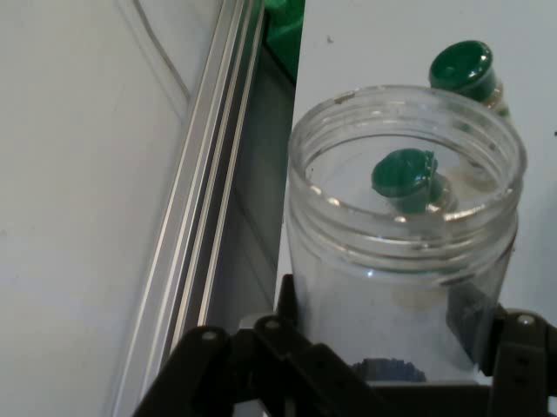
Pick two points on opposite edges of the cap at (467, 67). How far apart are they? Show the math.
Physical size ≈ 3.6 cm
Opposite edges: (436, 58), (495, 76)
Size in the image = √((495 − 436)² + (76 − 58)²) = 62 px
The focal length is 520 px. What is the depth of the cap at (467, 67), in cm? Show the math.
Distance = focal length × physical size / size in the image = 520 × 3.6 / 62 = 30.2 cm
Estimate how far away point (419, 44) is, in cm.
50.7
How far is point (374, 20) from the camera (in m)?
0.57
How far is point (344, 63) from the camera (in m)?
0.56
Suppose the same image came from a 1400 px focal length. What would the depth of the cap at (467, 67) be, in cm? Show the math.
Distance = focal length × physical size / size in the image = 1400 × 3.6 / 62 = 81.3 cm
